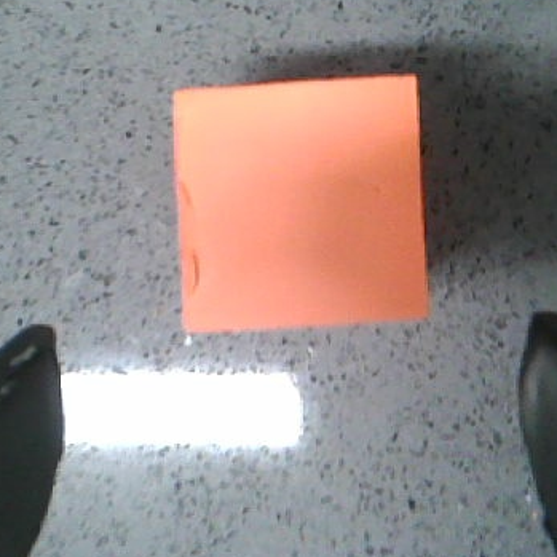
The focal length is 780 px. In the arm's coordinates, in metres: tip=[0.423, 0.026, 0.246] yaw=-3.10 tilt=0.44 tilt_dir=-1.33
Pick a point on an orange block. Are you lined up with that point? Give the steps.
Orange block: at (300, 176)
Going straight down, the gripper lands at: (336, 319)
Gap right in the picture ≈ -0.008 m
Gap up in the picture ≈ 0.034 m
Picture right, in the arm's axes = (cos(yaw), sin(yaw)) = (cos(-3.10), sin(-3.10)) = (-0.999, -0.042)
Picture up, in the arm's axes = (-sin(yaw), cos(yaw)) = (0.042, -0.999)
Move = gap right × picture right + gap up × picture up = -0.008 × (-0.999, -0.042) + 0.034 × (0.042, -0.999) = (0.009, -0.034) m
Target = tip + move = (0.423, 0.026) + (0.009, -0.034) = (0.432, -0.008) m
Length of the move = √(0.009² + (-0.034)²) = 0.035 m
Lined up (within 0.02 m)? 0.035 ≥ 0.02, so no
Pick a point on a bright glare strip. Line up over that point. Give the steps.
Bright glare strip: at (141, 407)
Going straight down, the gripper lands at: (336, 319)
Gap right in the picture ≈ -0.066 m
Gap up in the picture ≈ -0.034 m
Picture right, in the arm's axes = (cos(yaw), sin(yaw)) = (cos(-3.10), sin(-3.10)) = (-0.999, -0.042)
Picture up, in the arm's axes = (-sin(yaw), cos(yaw)) = (0.042, -0.999)
Move = gap right × picture right + gap up × picture up = -0.066 × (-0.999, -0.042) + (-0.034) × (0.042, -0.999) = (0.065, 0.037) m
Target = tip + move = (0.423, 0.026) + (0.065, 0.037) = (0.488, 0.063) m
Length of the move = √(0.065² + 0.037²) = 0.075 m
Lined up already (within 0.02 m)? 0.075 ≥ 0.02, so no
